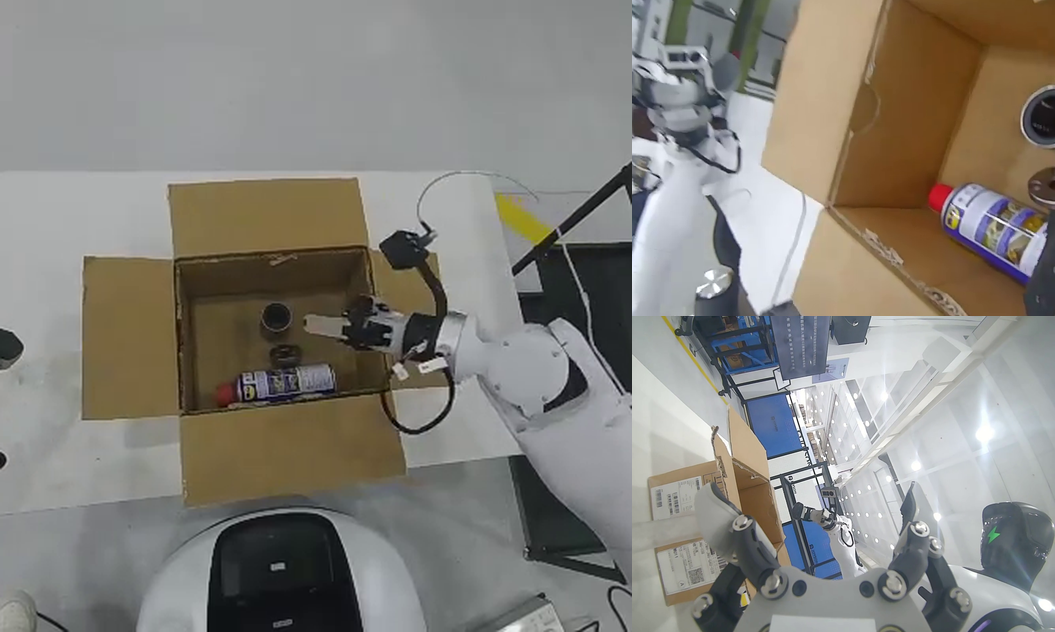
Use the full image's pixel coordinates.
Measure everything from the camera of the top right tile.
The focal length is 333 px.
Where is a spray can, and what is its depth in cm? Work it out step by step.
Location: (994, 229)
Endpoints: (973, 250), (999, 193)
Apparent size = sqrt((999 - 973)^2 + (250 - 193)^2) = 63 px
Actual size ≈ 6.2 cm
Depth = focal length * actual size / apparent size = 333 * 6.2 / 63 = 32.8 cm
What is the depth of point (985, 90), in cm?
39.4
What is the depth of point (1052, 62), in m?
0.334
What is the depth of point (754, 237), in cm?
230.2
